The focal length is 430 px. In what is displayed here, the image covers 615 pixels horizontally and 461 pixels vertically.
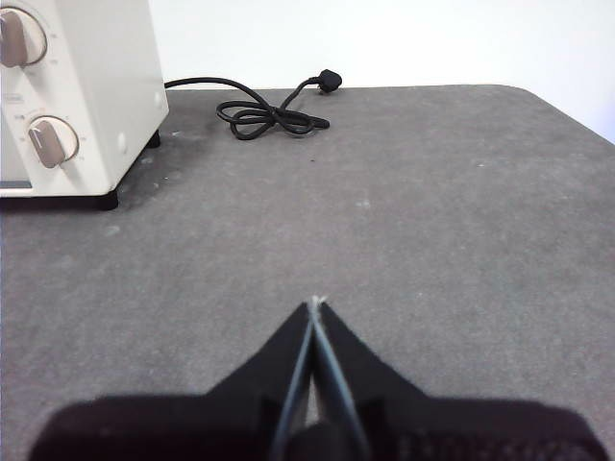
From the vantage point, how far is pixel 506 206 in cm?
41.6

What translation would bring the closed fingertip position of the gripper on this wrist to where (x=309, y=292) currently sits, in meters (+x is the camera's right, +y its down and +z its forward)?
(-0.004, 0.020, 0.178)

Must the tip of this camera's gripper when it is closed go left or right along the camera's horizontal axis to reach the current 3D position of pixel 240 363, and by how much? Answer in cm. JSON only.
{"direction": "left", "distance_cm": 4.4}

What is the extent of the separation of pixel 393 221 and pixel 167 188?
0.745 feet

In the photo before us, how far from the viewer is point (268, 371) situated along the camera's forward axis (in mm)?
86

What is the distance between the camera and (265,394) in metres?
0.077

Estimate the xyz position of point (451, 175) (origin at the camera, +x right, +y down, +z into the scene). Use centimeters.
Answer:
(14.7, -5.9, 47.1)

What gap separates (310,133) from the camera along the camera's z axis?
569mm

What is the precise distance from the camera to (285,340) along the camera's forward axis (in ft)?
0.329

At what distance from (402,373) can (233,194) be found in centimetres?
24.9

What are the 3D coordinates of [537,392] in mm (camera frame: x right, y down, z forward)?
(126, 92, 246)

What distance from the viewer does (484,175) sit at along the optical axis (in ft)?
1.539

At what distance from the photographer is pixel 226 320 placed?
0.944 feet

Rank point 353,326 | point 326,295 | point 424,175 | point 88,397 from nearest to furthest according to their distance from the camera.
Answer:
point 88,397
point 353,326
point 326,295
point 424,175

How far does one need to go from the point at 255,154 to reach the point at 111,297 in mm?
259

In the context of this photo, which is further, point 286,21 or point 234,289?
point 286,21

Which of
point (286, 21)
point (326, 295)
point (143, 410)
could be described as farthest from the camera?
point (286, 21)

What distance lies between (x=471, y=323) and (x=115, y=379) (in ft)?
0.731

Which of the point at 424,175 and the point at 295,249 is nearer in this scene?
the point at 295,249

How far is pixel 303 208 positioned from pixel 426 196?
0.125 m

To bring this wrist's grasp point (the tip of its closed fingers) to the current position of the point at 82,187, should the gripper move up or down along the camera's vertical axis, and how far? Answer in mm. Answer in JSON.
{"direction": "up", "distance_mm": 60}

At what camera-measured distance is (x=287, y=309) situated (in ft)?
0.972

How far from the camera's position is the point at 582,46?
0.706 meters

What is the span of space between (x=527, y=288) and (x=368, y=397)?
0.926 ft

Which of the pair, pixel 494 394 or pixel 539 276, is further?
pixel 539 276

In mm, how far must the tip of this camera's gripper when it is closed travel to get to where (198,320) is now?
176

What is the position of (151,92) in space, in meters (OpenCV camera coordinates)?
(-0.178, -0.148, 0.472)
